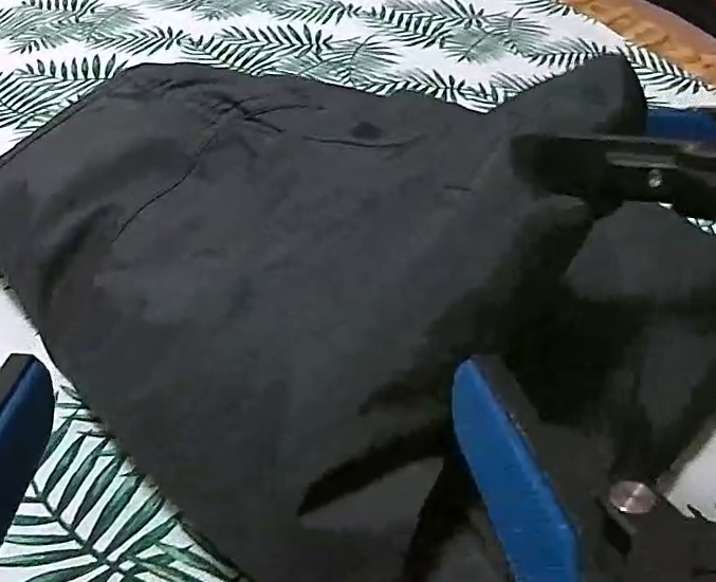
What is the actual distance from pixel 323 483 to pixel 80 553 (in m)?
0.109

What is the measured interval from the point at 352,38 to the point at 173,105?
1.085 ft

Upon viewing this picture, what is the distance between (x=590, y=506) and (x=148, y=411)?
0.557 feet

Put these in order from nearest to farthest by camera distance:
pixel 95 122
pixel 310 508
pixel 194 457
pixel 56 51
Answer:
pixel 310 508, pixel 194 457, pixel 95 122, pixel 56 51

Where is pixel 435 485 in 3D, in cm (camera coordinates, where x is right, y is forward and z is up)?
(2.2, 17.0, -5.2)

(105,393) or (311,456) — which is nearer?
(311,456)

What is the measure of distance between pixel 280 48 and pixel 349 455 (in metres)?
0.505

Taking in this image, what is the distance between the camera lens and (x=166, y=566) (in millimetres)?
213

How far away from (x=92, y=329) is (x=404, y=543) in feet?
0.513

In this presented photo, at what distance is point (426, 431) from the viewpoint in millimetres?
170

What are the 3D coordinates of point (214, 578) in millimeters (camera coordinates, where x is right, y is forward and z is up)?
(-47, 213, -103)

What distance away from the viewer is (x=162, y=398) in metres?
0.215

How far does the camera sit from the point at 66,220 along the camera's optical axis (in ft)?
0.924

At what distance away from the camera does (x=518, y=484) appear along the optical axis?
0.097 meters

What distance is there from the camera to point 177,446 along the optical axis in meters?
0.207

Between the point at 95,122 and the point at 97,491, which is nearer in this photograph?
the point at 97,491

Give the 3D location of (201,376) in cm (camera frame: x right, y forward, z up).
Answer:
(-5.0, 20.8, -2.8)

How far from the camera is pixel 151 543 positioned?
0.220m

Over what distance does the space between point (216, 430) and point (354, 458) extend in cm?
5.3

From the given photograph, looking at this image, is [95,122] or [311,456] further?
[95,122]

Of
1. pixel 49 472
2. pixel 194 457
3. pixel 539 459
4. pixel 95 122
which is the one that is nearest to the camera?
pixel 539 459

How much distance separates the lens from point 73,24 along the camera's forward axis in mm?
601

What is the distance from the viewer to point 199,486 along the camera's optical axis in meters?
0.198
